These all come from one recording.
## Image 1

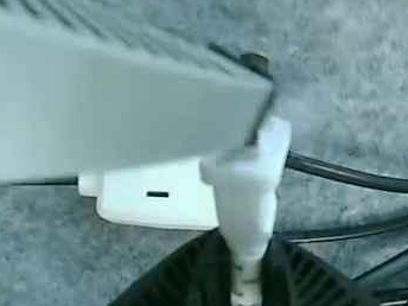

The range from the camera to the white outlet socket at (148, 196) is 17.0 cm.
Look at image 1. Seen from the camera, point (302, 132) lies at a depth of 18.9 cm.
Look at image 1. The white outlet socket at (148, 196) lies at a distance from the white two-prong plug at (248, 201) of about 7.1 cm.
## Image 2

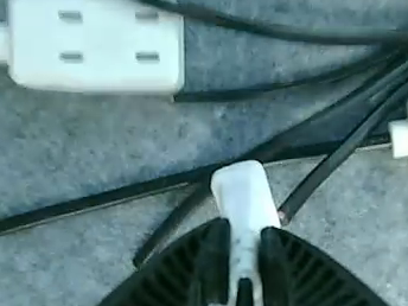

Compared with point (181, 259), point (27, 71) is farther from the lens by 5.4 cm.
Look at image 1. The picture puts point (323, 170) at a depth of 17.9 cm.
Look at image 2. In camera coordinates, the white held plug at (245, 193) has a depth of 14.1 cm.
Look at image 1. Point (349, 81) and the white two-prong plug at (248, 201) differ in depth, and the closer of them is the white two-prong plug at (248, 201).
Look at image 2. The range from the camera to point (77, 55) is 16.9 cm.
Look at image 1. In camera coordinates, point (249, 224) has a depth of 11.0 cm.
